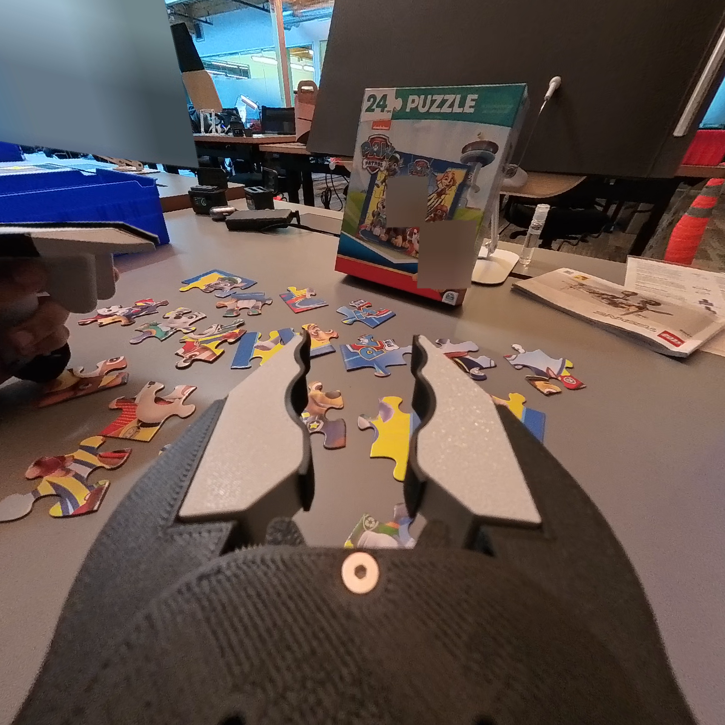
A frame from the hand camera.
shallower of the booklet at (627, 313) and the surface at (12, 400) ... the surface at (12, 400)
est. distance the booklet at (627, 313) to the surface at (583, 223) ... 177 cm
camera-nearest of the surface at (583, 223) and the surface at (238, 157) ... the surface at (583, 223)
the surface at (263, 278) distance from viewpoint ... 44 cm
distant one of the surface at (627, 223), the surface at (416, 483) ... the surface at (627, 223)
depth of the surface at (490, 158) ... 31 cm
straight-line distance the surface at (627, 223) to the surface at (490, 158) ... 406 cm
